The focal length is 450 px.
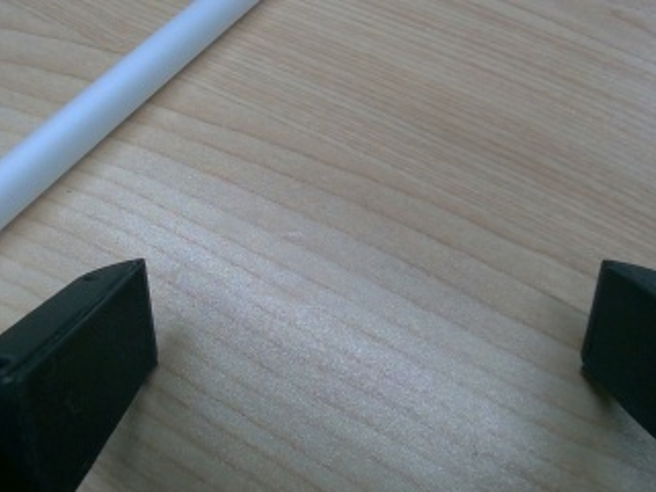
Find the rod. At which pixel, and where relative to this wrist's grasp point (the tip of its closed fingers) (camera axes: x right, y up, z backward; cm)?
(48, 144), offset (-8.0, 3.2, 0.0)

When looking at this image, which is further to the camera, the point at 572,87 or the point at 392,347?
the point at 572,87

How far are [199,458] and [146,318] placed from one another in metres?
0.032

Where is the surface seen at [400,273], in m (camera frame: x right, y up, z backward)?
(0.017, -0.007, -0.106)

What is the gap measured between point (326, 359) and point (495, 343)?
0.037 meters

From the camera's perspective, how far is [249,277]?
10.6cm

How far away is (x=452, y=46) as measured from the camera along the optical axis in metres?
0.139

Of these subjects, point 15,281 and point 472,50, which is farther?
point 472,50

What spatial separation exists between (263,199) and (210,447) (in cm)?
5.9

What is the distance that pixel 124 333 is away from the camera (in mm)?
73

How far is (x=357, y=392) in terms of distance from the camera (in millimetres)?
94

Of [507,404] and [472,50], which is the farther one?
[472,50]

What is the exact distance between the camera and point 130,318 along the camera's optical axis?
0.075 metres

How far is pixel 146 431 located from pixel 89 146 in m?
0.076

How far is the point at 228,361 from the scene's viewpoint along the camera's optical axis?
97 mm

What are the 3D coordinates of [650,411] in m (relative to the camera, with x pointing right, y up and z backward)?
(0.052, -0.026, -0.071)

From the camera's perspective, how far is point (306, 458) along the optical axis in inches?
3.51

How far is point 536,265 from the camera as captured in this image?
106 mm
